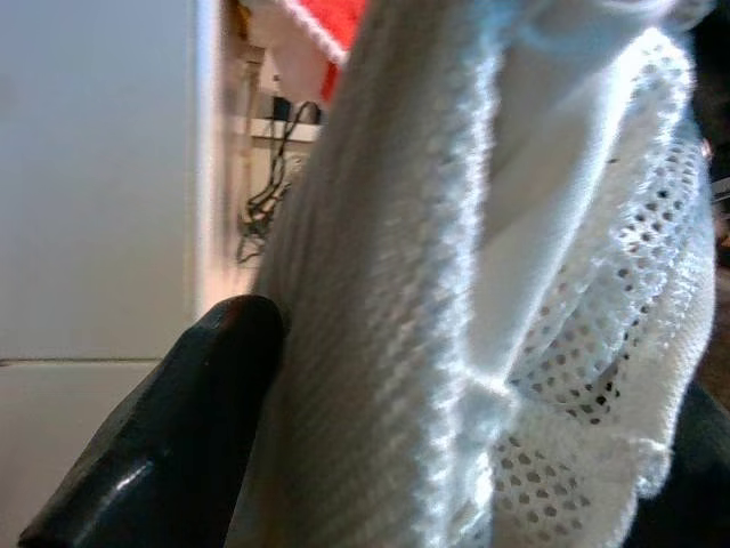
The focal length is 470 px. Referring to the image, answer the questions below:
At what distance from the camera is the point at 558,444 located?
0.07 metres

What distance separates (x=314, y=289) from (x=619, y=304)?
1.84 inches

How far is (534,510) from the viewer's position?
65 mm

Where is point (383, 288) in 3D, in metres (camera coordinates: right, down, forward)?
(0.002, 0.002, 0.062)

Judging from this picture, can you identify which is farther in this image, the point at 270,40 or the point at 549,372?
the point at 270,40

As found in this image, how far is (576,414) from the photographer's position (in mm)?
67

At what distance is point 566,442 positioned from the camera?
0.07m

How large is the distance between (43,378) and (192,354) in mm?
264

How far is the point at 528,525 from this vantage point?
65 mm

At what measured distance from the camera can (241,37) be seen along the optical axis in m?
0.34

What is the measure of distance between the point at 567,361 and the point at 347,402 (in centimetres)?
3.3

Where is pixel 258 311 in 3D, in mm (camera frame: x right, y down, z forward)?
(-20, 6, 86)

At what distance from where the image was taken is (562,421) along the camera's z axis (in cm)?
6.6

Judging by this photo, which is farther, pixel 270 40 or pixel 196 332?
pixel 270 40

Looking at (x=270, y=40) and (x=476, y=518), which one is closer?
(x=476, y=518)

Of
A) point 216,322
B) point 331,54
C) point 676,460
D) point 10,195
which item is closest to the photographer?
point 676,460

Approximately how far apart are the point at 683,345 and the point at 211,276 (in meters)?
0.27

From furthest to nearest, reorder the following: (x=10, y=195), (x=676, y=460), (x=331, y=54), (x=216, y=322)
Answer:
1. (x=331, y=54)
2. (x=10, y=195)
3. (x=216, y=322)
4. (x=676, y=460)

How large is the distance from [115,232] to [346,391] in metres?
0.24

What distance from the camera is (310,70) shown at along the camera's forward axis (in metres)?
0.35

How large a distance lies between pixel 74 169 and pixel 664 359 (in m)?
0.28

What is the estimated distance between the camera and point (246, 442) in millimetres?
76

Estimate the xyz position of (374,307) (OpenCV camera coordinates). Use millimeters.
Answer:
(1, 4, 63)
